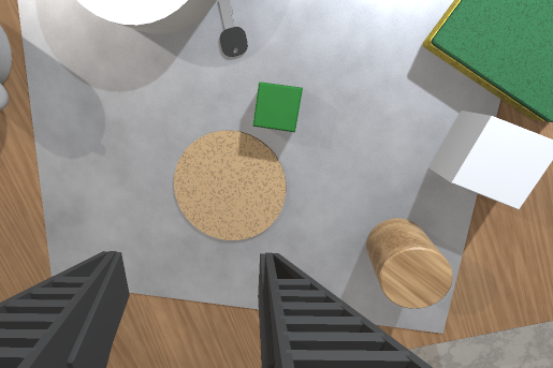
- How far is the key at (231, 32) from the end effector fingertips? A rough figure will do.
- 24 cm
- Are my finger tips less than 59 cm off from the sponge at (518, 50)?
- yes
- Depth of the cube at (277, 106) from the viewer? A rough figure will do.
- 26 cm
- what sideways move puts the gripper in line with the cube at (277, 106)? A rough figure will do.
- right by 4 cm
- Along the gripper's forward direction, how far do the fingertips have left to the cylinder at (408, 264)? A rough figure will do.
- 13 cm
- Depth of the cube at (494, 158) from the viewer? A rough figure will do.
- 23 cm
